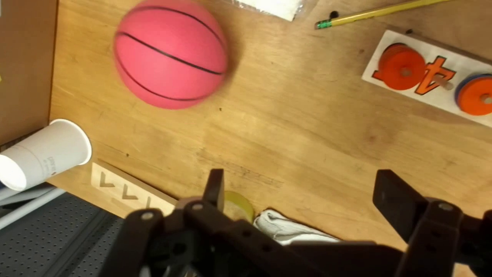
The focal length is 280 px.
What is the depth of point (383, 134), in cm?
34.3
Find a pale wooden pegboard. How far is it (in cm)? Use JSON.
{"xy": [442, 98], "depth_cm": 29.8}
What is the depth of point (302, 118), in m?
0.36
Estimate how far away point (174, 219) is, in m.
0.12
